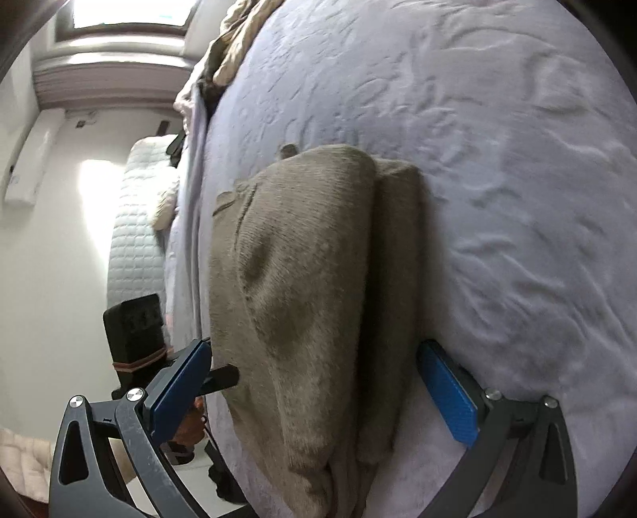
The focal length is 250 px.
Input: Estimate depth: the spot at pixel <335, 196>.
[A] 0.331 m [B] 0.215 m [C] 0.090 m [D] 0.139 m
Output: [C] 0.090 m
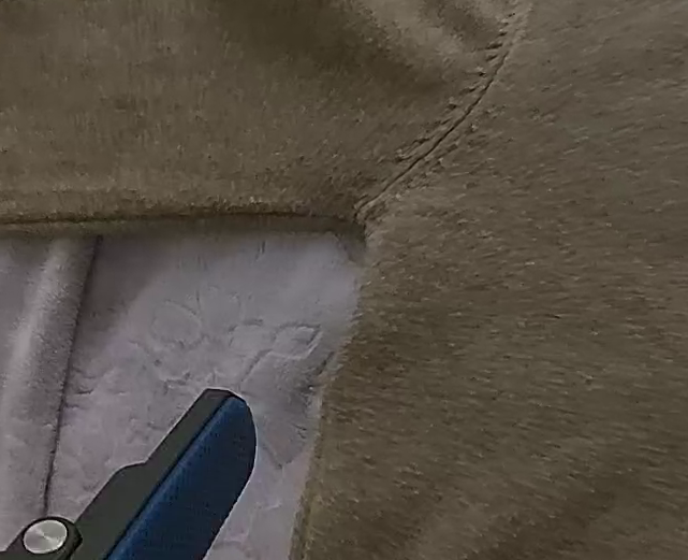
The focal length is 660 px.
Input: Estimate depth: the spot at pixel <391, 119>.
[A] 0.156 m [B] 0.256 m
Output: [B] 0.256 m
